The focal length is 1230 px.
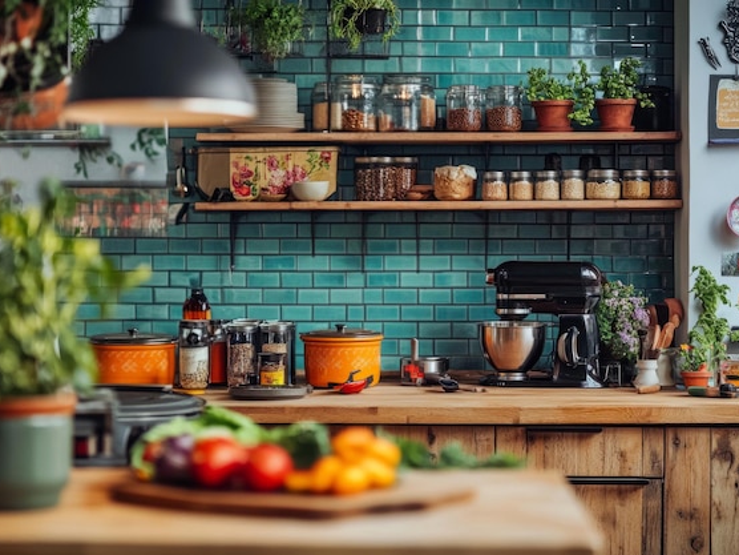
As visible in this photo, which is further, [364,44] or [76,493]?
[364,44]

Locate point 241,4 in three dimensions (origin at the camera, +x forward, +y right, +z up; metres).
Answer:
(5.45, -0.57, 1.21)

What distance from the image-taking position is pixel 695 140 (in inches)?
204

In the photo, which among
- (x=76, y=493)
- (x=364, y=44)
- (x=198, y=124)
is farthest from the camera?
(x=364, y=44)

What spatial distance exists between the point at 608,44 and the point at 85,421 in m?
3.39

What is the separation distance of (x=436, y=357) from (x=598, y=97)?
1350mm

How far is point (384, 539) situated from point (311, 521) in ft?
0.61

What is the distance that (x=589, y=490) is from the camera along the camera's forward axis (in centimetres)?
454

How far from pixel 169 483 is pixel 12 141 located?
3.45 metres

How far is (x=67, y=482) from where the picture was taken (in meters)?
2.43

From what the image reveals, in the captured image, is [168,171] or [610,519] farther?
[168,171]

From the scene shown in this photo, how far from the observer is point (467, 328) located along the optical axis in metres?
5.46

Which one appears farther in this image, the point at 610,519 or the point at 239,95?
the point at 610,519

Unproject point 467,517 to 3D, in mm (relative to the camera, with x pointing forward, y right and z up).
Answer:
(2228, 177, -434)

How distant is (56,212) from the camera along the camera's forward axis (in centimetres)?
246

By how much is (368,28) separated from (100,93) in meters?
2.62

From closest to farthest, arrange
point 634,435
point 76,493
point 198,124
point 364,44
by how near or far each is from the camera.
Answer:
point 76,493 < point 198,124 < point 634,435 < point 364,44

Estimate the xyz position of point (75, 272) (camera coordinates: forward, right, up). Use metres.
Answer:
(2.39, -0.57, 0.01)

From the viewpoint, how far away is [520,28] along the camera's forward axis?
5.42 metres

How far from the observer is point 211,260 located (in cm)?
551

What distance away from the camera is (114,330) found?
18.2 ft

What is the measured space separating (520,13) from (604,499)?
7.15ft

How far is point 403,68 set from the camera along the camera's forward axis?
17.9 feet
